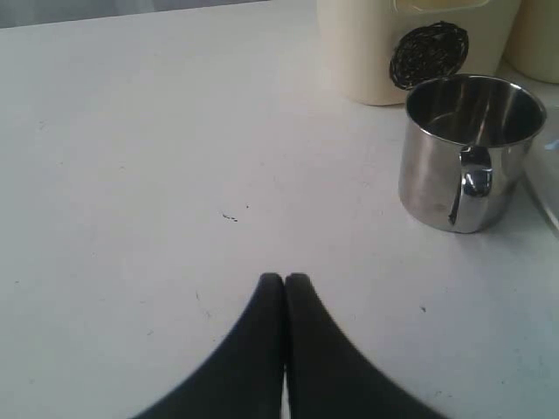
What distance separates the circle bin at (397,48) from the camera?
Answer:
Approx. 37.4 centimetres
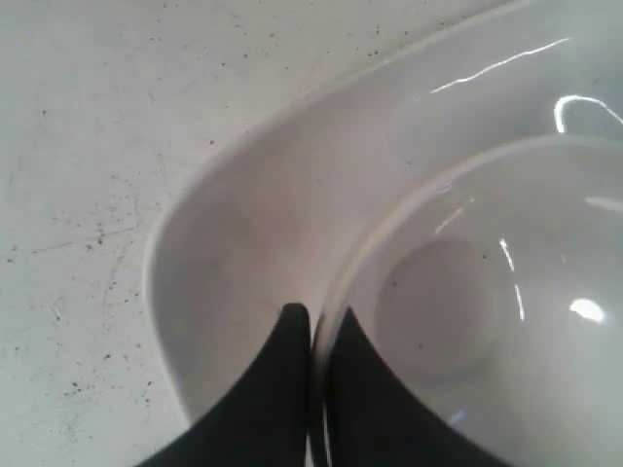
What distance separates the small white bowl at (467,322) from the camera?
Answer:
Approx. 15.7 centimetres
